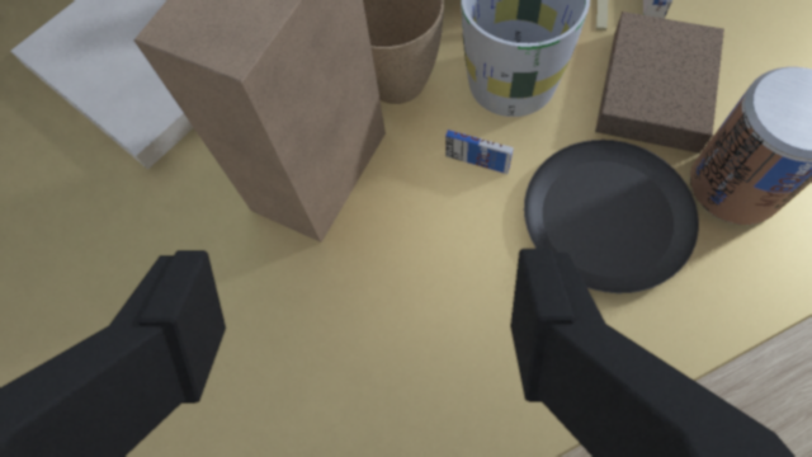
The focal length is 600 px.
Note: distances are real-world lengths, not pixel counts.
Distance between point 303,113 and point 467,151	170 millimeters
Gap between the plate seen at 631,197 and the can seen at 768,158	5 millimeters
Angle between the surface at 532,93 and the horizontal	84 deg
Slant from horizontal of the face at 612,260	0 deg
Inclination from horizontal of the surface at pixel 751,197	90 deg
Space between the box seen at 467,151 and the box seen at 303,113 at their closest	58 millimeters
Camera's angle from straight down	24 deg
